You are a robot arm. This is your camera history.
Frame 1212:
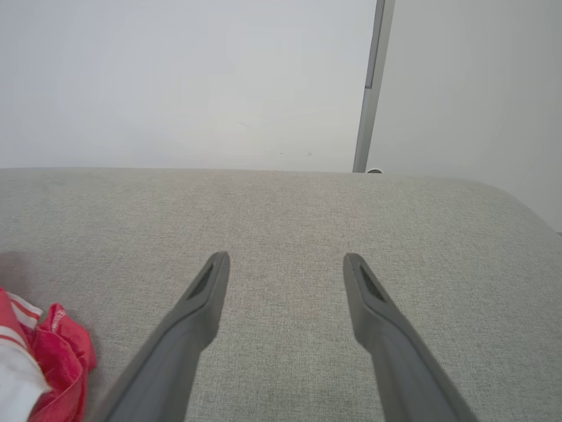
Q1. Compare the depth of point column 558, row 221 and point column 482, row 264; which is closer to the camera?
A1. Point column 482, row 264 is nearer the lens.

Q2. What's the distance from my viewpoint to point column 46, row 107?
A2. Close to 60.9 cm.

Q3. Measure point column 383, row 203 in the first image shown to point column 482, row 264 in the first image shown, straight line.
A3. Straight line: 12.6 cm.

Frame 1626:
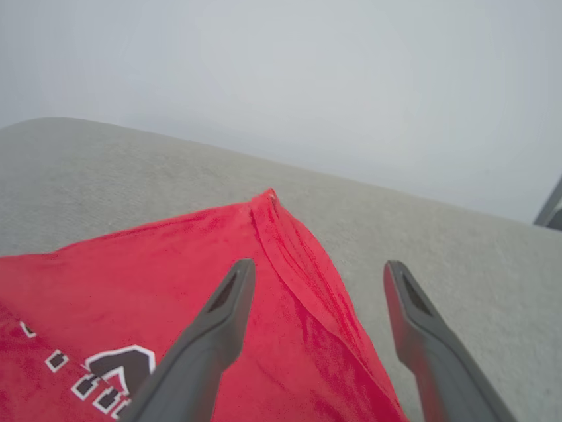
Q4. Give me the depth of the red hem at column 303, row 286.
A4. That's 28.0 cm.

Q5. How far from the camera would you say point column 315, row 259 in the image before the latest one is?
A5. 27.9 cm or so.

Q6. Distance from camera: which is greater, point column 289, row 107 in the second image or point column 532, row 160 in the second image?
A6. Point column 289, row 107 in the second image is the farther one.

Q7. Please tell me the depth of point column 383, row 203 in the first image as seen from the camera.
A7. Roughly 36.6 cm.

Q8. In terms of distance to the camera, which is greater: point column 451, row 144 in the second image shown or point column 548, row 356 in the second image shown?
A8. Point column 451, row 144 in the second image shown is further.

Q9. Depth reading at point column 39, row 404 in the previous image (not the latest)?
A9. 15.5 cm, roughly.

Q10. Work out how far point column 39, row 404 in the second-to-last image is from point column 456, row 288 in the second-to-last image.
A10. roughly 30.9 cm

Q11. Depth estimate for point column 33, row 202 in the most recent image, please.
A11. I'd estimate 38.7 cm.

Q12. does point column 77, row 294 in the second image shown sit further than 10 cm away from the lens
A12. yep

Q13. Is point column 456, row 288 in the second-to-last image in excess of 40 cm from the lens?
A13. nope

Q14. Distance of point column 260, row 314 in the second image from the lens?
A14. Close to 26.5 cm.

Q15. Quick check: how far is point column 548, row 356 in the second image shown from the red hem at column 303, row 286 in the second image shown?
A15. Roughly 19.2 cm in a straight line.

